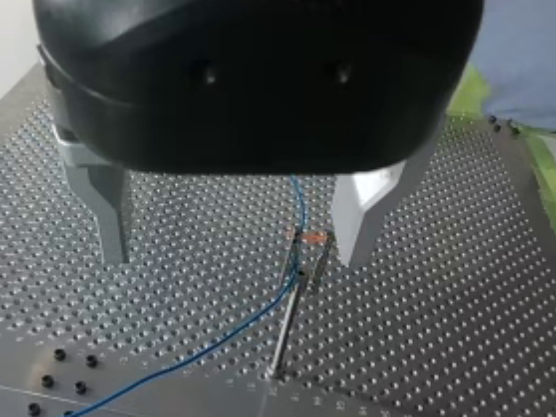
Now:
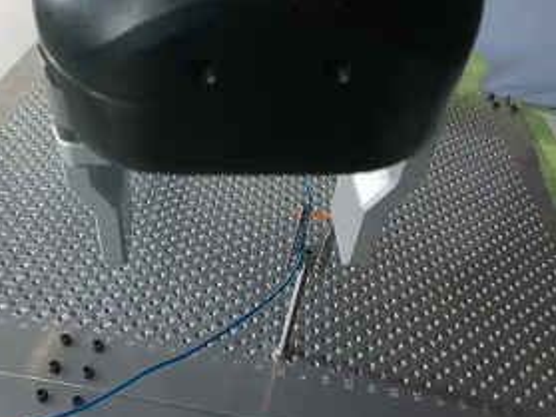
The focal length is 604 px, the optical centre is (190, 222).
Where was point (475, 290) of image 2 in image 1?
[470, 313]
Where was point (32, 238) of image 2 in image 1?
[31, 252]
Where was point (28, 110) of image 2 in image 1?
[32, 124]
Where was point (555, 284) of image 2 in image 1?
[550, 309]
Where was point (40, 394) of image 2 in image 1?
[32, 408]
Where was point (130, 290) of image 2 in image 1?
[126, 306]
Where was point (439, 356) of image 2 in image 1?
[432, 379]
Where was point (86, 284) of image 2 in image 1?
[82, 298]
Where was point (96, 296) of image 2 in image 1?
[92, 311]
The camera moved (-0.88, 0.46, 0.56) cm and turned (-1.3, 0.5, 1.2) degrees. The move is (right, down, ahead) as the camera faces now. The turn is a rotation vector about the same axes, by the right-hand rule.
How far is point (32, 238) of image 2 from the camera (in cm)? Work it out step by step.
Same point in image 1: (31, 252)
Lens distortion: small
Without the rotation = (31, 252) rotated by (1.3, -0.5, -1.2) degrees = (26, 242)
Shift in x = 26 - 32 = -6 px, too small to triangulate
Depth ~ 65.7 cm
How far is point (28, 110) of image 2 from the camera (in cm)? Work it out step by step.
Same point in image 1: (32, 124)
Lens distortion: small
Without the rotation = (32, 124) rotated by (1.3, -0.5, -1.2) degrees = (24, 113)
Shift in x = 24 - 28 = -4 px, too small to triangulate
Depth ~ 86.9 cm
